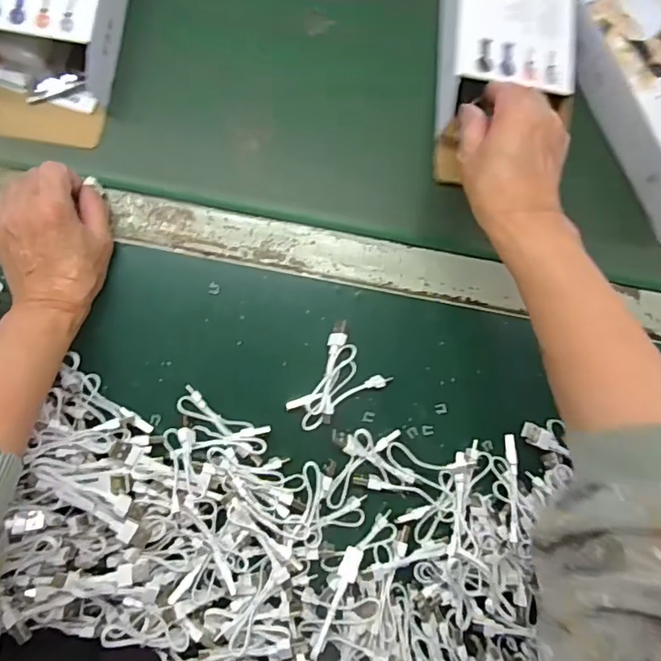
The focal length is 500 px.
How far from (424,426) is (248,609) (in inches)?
7.43

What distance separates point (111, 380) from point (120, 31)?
29.7cm

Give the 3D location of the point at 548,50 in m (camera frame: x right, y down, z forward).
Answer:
(0.175, -0.229, 0.406)

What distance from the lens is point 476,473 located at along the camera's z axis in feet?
1.380

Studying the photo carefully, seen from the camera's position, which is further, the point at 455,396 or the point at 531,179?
the point at 455,396

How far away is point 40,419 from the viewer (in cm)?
34.5

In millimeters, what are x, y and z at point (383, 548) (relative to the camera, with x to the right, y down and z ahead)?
(38, 166, 405)

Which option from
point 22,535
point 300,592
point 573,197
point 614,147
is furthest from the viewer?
point 573,197

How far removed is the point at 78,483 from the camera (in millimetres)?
340

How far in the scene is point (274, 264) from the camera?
1.350 feet

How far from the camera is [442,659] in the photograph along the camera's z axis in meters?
0.401

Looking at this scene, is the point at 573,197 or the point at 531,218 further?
the point at 573,197

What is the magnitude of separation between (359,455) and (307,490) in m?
0.048

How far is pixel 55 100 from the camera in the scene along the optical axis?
390 mm

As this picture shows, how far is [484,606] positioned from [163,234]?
38.0 cm

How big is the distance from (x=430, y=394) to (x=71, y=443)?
0.909 ft

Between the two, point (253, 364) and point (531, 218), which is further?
point (253, 364)

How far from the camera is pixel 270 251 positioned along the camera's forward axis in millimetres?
413

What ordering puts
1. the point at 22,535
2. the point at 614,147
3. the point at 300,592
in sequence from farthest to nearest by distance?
the point at 614,147, the point at 300,592, the point at 22,535

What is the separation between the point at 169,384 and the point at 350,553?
0.622 feet

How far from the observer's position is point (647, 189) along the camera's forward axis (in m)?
0.457

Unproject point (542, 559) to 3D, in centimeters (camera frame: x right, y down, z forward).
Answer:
(12.9, 14.1, 33.8)

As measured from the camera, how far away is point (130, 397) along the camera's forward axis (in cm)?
37.9
